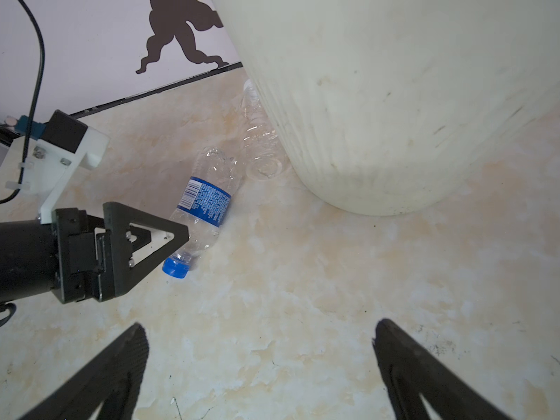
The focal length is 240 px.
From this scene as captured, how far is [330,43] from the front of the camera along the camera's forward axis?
0.091 meters

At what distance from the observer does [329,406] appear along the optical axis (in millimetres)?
227

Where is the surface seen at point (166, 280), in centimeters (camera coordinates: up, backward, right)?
(-8.8, -30.9, -15.4)

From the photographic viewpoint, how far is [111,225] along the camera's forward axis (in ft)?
0.557

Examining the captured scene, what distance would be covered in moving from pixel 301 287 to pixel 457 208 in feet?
0.581

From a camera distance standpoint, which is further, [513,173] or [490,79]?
[513,173]

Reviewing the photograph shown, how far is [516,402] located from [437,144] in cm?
20.6

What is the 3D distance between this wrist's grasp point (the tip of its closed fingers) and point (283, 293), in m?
0.178

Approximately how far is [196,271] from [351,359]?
197 mm

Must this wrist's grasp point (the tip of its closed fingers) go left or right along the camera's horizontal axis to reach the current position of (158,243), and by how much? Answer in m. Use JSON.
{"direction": "left", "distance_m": 0.110}

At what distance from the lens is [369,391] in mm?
225

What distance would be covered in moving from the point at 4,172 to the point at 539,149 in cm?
95.5

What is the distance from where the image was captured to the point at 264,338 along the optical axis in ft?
0.846

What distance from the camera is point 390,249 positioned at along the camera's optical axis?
10.18 inches

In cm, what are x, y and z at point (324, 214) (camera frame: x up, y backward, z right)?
(-0.5, -28.7, 5.2)

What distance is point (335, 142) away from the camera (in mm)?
154

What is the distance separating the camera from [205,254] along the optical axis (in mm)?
308

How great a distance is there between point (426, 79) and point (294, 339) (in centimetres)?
23.6

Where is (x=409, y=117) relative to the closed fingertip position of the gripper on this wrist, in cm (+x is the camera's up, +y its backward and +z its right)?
(8.9, -2.2, 7.2)

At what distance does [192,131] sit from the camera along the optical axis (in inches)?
15.37

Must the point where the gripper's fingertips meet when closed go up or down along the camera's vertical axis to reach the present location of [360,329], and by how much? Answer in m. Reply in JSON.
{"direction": "down", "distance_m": 0.062}

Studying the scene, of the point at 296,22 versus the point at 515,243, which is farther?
the point at 515,243

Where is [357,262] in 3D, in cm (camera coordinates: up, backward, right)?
(-5.2, -26.2, 8.2)

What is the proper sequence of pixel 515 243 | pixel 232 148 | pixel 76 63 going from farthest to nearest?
pixel 76 63 → pixel 232 148 → pixel 515 243

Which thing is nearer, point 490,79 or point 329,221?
point 490,79

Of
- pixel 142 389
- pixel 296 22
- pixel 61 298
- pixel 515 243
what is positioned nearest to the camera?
pixel 296 22

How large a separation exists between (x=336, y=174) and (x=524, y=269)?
187mm
